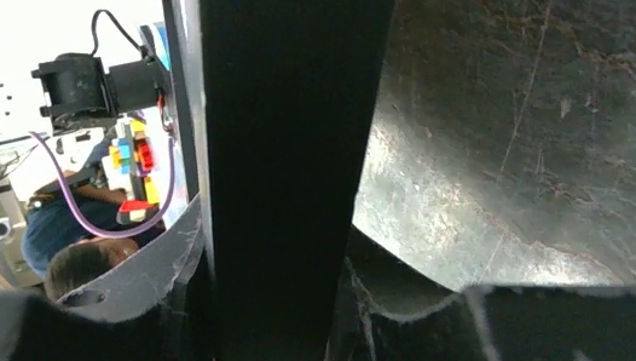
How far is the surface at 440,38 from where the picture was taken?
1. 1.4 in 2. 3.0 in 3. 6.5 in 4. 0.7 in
3
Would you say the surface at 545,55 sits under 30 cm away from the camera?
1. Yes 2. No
1
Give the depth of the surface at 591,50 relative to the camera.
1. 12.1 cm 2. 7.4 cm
1
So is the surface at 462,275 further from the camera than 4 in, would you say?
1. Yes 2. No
1
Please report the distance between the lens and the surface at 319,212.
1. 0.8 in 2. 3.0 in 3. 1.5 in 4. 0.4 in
2
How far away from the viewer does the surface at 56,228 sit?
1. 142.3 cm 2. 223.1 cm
1
